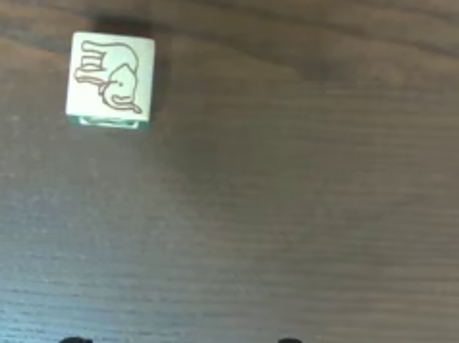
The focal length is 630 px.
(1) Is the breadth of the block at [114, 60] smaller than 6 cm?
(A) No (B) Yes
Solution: B
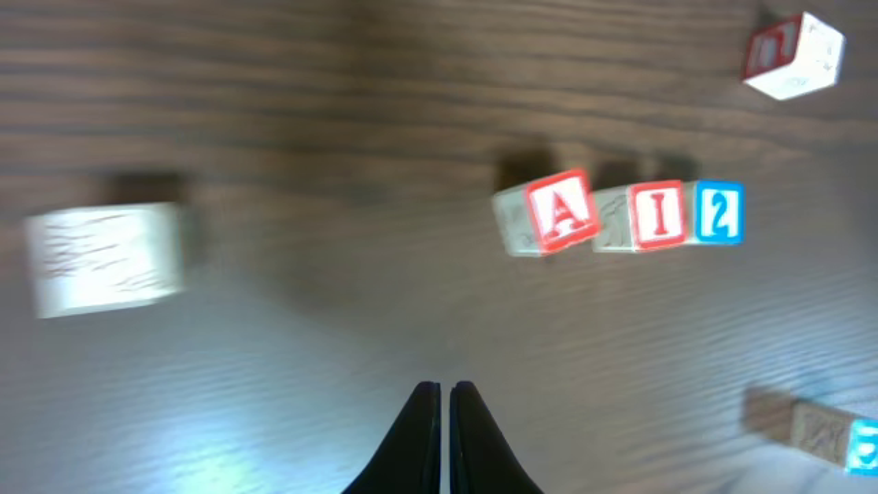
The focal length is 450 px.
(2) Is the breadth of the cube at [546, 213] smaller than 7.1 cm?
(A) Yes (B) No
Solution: A
